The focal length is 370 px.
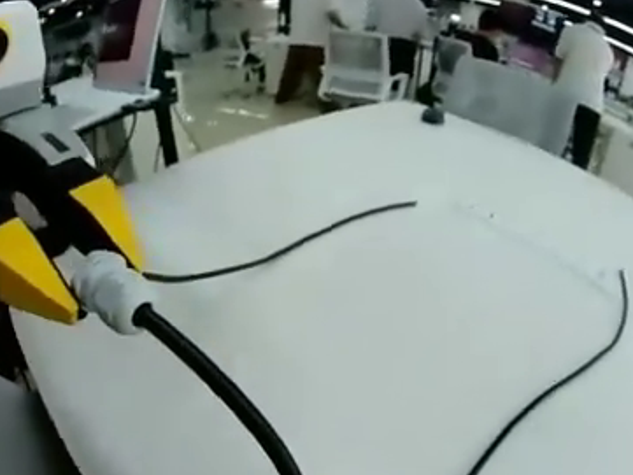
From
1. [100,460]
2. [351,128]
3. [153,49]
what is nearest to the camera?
[100,460]

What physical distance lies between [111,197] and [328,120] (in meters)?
0.820

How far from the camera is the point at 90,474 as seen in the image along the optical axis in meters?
0.199

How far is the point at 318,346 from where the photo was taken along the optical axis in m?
0.320

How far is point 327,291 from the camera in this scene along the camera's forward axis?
0.380 m

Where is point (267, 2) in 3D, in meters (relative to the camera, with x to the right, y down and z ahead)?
(-0.623, -3.504, 4.629)

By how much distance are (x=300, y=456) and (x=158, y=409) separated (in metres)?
0.122

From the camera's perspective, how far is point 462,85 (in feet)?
3.803

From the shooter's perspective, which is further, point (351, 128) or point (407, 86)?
point (407, 86)

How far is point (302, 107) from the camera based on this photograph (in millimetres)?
3909

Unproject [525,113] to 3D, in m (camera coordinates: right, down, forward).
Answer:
(0.688, -0.446, 1.053)

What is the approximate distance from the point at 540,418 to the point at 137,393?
0.356 meters

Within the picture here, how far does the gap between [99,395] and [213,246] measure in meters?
0.229

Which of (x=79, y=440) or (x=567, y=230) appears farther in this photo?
(x=567, y=230)

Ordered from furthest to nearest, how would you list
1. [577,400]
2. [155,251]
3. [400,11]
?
[400,11]
[155,251]
[577,400]

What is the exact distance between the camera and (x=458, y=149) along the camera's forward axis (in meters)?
0.800

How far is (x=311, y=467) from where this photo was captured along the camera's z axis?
224 mm

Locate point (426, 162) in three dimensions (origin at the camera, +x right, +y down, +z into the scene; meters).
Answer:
(0.219, -0.156, 0.712)

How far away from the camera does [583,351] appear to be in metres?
0.321

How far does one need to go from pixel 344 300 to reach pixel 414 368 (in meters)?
0.103

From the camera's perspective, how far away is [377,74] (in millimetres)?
2371

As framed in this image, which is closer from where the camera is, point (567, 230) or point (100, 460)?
point (100, 460)

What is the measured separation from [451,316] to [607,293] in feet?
0.935
